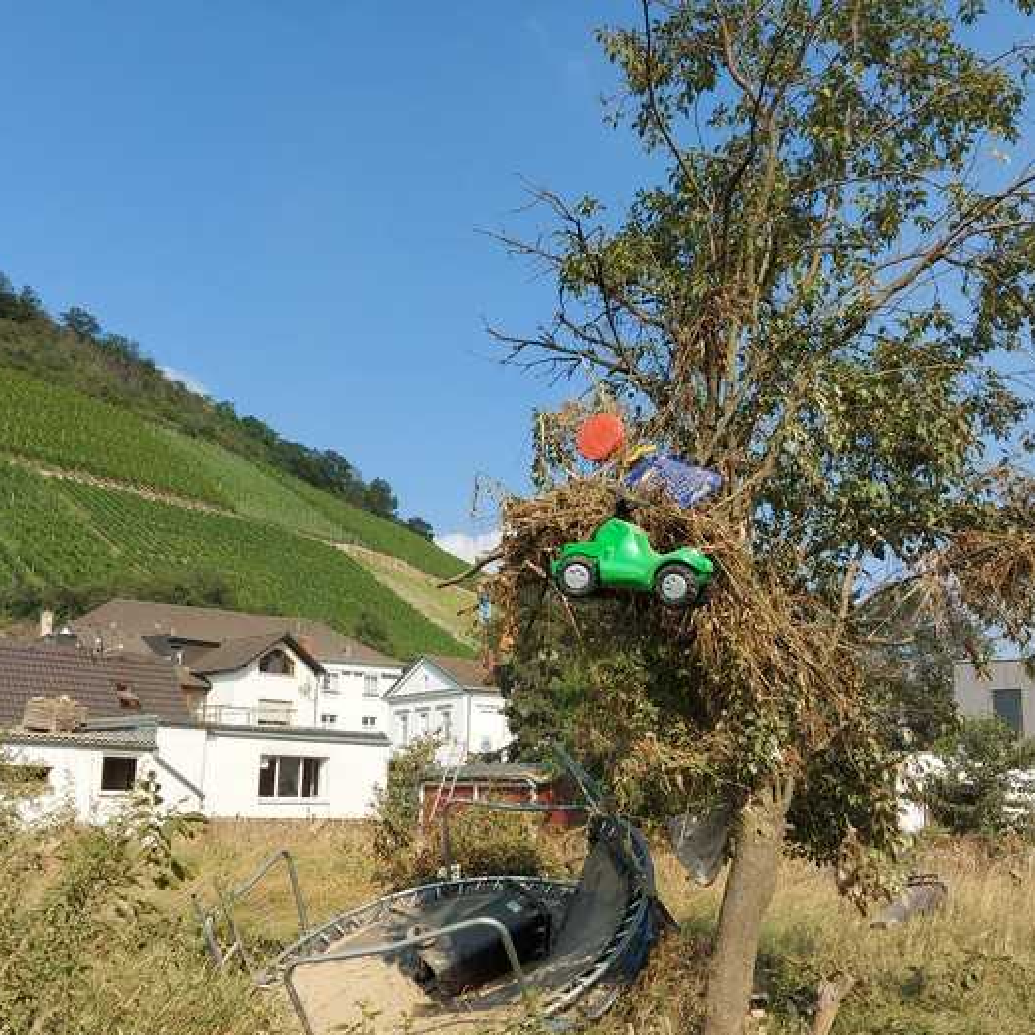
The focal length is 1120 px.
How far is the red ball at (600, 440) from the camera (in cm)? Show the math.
Opposite edges: (600, 411), (600, 463)
True size ≈ 30.1 cm
Size in the image = 463 − 411 = 52 px
Distance from the camera = focal length × true size ÷ size in the image = 1120 × 30.1 ÷ 52 = 648.3 cm
